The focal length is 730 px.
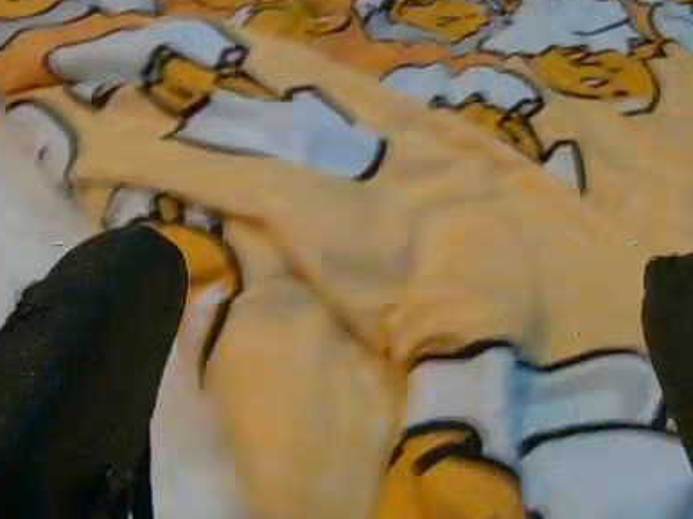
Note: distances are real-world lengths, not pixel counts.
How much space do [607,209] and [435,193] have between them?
0.382 ft

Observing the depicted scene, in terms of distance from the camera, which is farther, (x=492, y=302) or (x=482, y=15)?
(x=482, y=15)

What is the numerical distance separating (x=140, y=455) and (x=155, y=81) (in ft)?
1.410

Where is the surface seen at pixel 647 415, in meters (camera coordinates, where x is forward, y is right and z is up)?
(0.320, 0.130, -0.067)

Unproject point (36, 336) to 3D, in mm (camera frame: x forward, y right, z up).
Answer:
(71, -30, -7)

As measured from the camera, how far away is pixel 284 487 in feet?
0.993

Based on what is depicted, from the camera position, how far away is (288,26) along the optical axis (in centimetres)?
69.4

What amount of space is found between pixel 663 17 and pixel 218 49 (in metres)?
0.483

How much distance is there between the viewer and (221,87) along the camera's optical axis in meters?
0.485

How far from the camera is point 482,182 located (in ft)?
1.505

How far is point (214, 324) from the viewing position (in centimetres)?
33.5

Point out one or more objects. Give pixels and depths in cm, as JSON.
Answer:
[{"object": "yellow blanket", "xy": [494, 237], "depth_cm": 41.2}]

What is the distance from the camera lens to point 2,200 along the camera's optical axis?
1.600 ft

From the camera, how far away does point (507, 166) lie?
48.2 centimetres

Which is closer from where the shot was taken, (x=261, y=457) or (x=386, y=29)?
(x=261, y=457)

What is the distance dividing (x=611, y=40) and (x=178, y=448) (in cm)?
56.1

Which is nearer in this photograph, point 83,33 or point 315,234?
point 315,234

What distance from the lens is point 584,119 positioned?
1.809 ft
